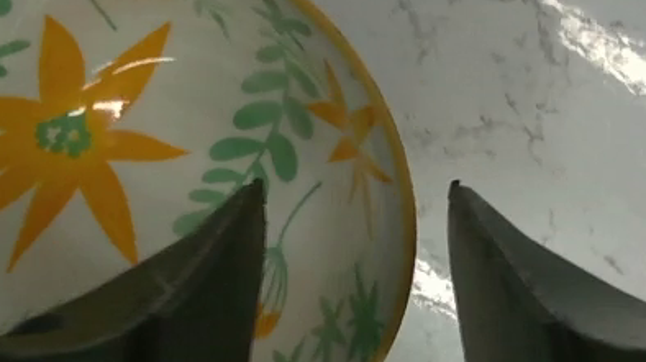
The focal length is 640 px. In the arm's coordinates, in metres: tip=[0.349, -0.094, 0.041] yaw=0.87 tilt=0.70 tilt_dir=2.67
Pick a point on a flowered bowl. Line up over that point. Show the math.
Flowered bowl: at (87, 143)
Spot straight below the gripper: (355, 200)
Error right in the picture ≈ -0.076 m
Error up in the picture ≈ 0.008 m
Picture right, in the arm's axes = (cos(yaw), sin(yaw)) = (cos(0.87), sin(0.87)) = (0.645, 0.764)
Picture up, in the arm's axes = (-sin(yaw), cos(yaw)) = (-0.764, 0.645)
Move = error right · picture right + error up · picture up = -0.076 · (0.645, 0.764) + 0.008 · (-0.764, 0.645) = (-0.055, -0.053) m
New position = tip + move = (0.349, -0.094) + (-0.055, -0.053) = (0.294, -0.147) m
Distance to move = √((-0.055)² + (-0.053)²) = 0.076 m
Lined up before moving (within 0.02 m)? 0.076 ≥ 0.02, so no
